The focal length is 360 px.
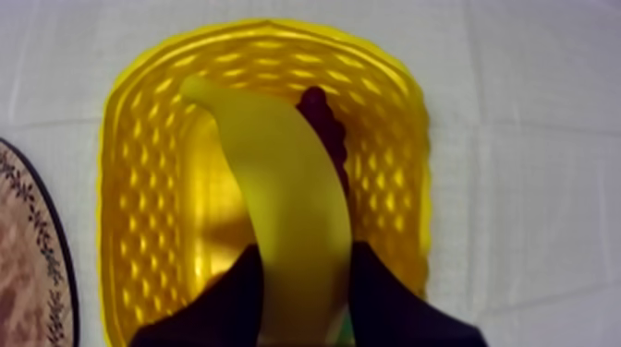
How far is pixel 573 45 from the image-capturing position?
1.018 ft

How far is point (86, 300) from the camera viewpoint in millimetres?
256

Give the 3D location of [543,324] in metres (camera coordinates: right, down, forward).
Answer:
(0.220, 0.148, 0.283)

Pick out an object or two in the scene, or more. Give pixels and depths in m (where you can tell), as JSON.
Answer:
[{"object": "basket", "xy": [140, 138], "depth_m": 0.202}, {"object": "banana", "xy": [277, 166]}]

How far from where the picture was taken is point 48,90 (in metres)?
0.268

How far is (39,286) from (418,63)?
1.319 feet

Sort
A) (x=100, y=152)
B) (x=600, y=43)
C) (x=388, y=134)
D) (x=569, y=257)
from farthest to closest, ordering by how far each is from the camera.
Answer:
(x=600, y=43) > (x=569, y=257) > (x=388, y=134) > (x=100, y=152)

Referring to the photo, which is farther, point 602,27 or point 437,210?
point 602,27

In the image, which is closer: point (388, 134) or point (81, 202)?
point (388, 134)

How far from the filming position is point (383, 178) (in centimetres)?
23.4

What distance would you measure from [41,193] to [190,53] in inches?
8.08

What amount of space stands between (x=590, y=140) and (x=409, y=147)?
0.256 m

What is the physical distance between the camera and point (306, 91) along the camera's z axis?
249mm

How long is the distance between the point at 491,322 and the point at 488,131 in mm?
173

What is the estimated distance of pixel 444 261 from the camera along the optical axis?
0.281 m

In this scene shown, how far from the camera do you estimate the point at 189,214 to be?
258 millimetres

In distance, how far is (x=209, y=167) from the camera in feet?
0.882

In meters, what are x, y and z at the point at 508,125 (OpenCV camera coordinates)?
(0.172, -0.045, 0.295)
